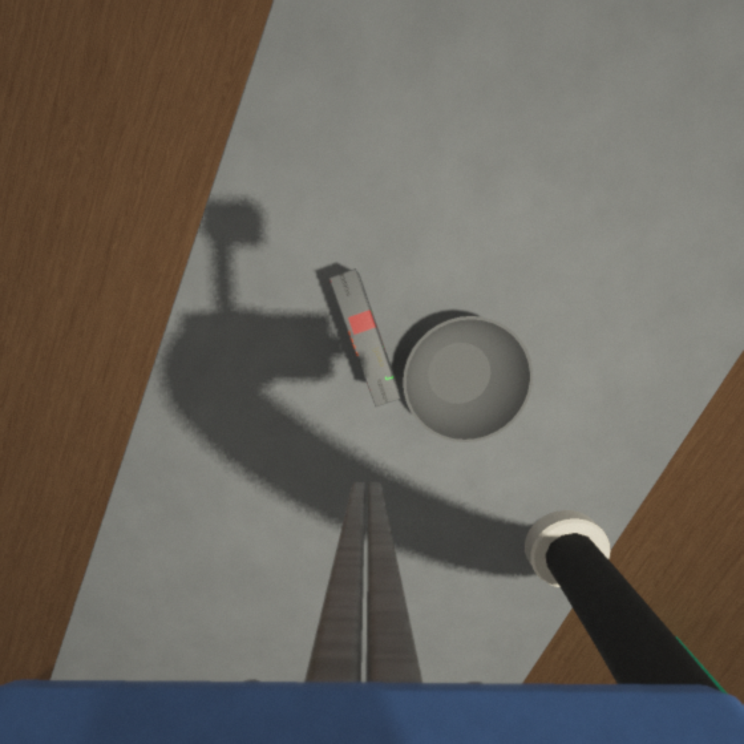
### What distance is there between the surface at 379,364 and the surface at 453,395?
4.9 inches

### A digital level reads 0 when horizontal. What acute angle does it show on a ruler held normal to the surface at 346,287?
90°

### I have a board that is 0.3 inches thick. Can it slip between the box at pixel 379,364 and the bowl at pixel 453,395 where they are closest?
No

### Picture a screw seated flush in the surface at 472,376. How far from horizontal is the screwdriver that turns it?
90°

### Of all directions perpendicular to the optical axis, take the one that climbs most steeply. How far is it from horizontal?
12°

